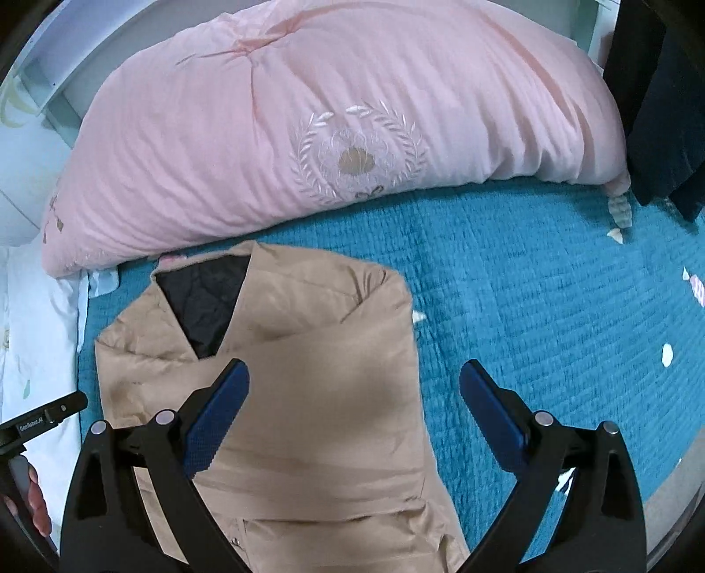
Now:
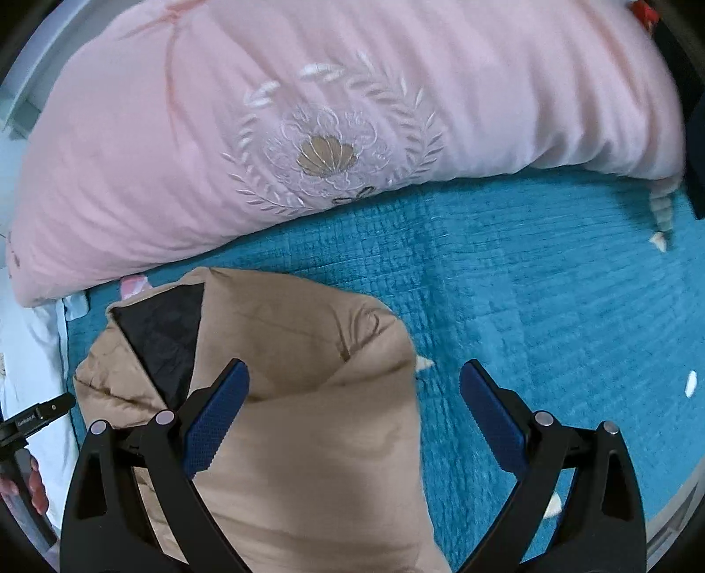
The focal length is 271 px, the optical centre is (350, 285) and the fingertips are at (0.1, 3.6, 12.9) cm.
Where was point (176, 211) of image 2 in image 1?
[244, 191]
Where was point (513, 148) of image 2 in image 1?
[475, 160]
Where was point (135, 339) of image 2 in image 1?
[177, 297]
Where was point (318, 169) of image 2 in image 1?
[350, 170]
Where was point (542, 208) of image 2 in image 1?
[507, 210]
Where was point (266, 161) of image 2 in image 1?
[318, 161]
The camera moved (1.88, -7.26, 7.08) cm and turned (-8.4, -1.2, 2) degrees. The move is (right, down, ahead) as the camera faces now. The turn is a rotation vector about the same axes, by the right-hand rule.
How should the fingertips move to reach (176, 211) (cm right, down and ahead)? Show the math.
Same point in image 1: (244, 191)
Lens distortion: too large to triangulate
Depth by eye ≈ 15.7 cm
Right of the camera ≈ -12.3 cm
Down from the camera ≈ -5.2 cm
Offset = (right, down, depth) - fingertips = (-12.3, -5.2, 15.7) - (0.1, 3.6, 12.9) = (-12.4, -8.8, 2.8) cm
Between the fingers? no
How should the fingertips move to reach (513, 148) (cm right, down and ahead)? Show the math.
Same point in image 1: (475, 160)
Lens distortion: noticeable, but triangulation still works here
Without the rotation = (475, 160) rotated by (8.4, 1.2, -2) degrees = (488, 101)
Disparity in y = 101 - 148 = -47 px
Pixels from centre = 101 - 285 = -184 px
Depth = (focal length · move down - pixels from centre · move ahead) / disparity = (271 · (-7.26) - (-184) · 7.08) / (-47) = (-1967.46 - (-1302.72)) / (-47) = -664.74 / (-47) = 14.1 cm
Right of the camera ≈ 11.0 cm
Down from the camera ≈ -9.3 cm
Offset = (right, down, depth) - fingertips = (11.0, -9.3, 14.1) - (0.1, 3.6, 12.9) = (10.9, -12.9, 1.2) cm
Between the fingers? no
